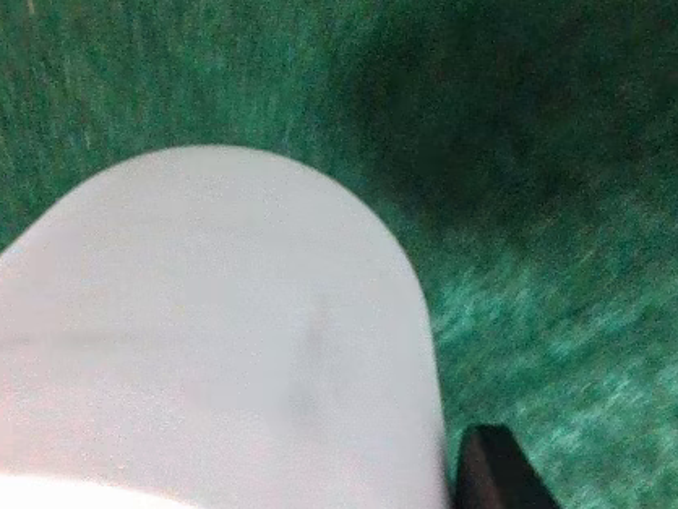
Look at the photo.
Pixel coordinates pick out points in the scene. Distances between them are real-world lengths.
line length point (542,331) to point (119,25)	13.4 centimetres.
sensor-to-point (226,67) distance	24.7 centimetres.
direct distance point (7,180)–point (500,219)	13.1 centimetres.
